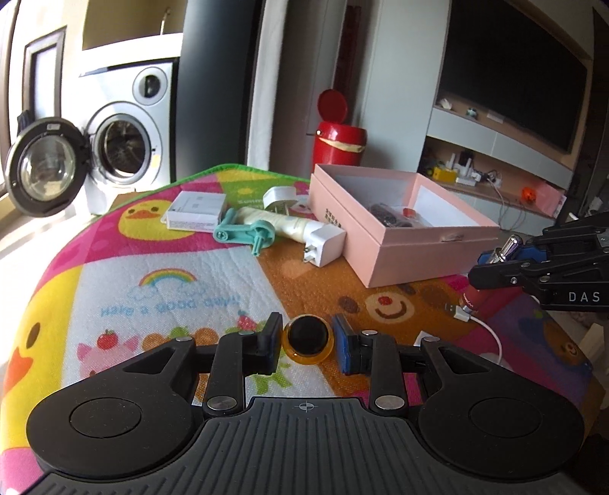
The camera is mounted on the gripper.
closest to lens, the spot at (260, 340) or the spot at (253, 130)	The spot at (260, 340)
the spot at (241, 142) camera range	119.6 centimetres
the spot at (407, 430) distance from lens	4.9 centimetres
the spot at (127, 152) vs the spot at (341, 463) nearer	The spot at (341, 463)
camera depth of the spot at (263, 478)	3.8 centimetres
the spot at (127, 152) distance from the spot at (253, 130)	71.6 centimetres
